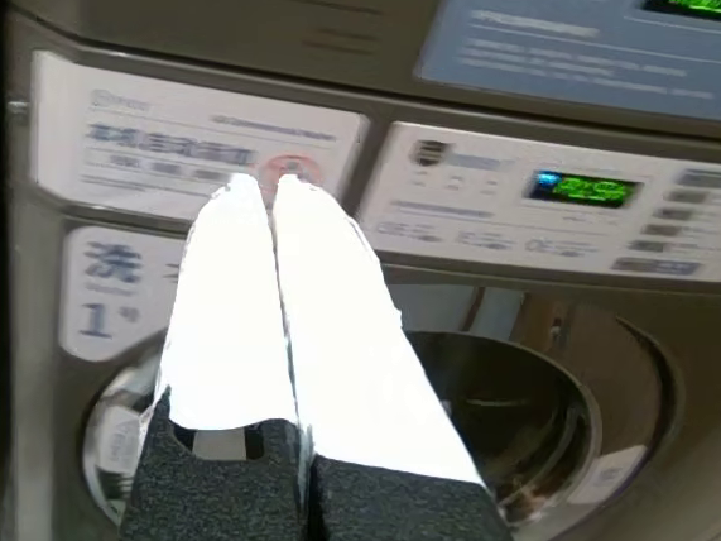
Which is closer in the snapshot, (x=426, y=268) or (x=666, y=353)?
(x=426, y=268)

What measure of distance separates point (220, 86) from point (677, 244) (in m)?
0.337

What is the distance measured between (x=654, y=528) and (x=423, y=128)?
2.373 ft

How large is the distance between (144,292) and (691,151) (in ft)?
1.197

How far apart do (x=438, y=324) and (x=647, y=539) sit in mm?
553

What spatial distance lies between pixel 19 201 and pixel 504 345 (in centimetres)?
39.3

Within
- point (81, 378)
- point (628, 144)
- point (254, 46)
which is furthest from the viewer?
point (81, 378)

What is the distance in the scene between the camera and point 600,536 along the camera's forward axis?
1.081 meters

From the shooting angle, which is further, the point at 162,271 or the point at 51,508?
the point at 51,508

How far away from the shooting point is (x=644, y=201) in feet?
1.867

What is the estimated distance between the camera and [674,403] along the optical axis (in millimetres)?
807

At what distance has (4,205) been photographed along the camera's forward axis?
23.60 inches

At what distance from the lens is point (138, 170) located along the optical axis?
49.6 cm

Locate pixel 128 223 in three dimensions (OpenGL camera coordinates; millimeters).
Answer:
(-155, 32, -531)

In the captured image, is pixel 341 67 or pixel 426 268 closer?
pixel 341 67

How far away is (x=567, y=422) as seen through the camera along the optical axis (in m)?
0.829

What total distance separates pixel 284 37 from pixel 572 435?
1.795 feet

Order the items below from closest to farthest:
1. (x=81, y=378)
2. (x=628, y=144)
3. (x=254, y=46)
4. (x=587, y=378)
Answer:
(x=254, y=46) → (x=628, y=144) → (x=81, y=378) → (x=587, y=378)

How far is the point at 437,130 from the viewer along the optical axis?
0.496m

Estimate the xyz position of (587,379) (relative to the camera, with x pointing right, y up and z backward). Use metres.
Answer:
(0.186, -0.092, -0.755)

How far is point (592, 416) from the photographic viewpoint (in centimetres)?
80.3

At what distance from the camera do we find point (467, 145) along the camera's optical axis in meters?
0.508

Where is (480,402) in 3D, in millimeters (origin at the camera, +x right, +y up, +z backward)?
(101, -116, -774)
